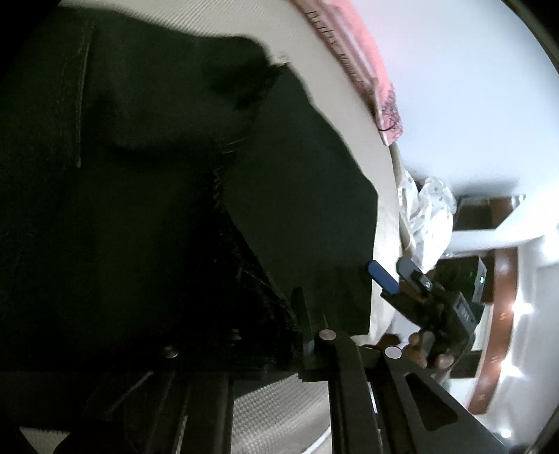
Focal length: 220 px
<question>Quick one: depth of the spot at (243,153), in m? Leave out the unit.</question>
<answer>0.130</answer>
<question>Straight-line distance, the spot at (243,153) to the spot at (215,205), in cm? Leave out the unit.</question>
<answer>4.0</answer>
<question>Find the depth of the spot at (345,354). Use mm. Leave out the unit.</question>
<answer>70</answer>
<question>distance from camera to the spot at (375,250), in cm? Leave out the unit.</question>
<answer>40.9</answer>
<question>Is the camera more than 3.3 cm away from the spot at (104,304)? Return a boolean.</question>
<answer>true</answer>
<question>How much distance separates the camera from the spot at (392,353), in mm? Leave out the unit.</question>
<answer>69</answer>
